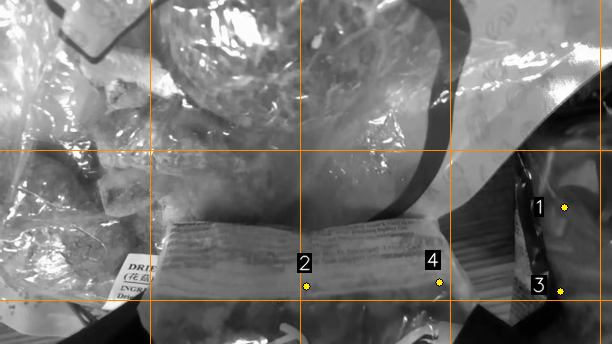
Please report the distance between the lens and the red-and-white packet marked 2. Maybe 6.6 cm.
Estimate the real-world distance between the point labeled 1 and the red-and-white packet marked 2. Roughly 8.8 cm in a straight line.
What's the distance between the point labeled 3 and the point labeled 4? Somewhere around 7.1 cm.
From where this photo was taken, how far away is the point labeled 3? I'd say 10.4 cm.
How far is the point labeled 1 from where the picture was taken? 9.6 cm from the camera.
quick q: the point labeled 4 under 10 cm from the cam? yes
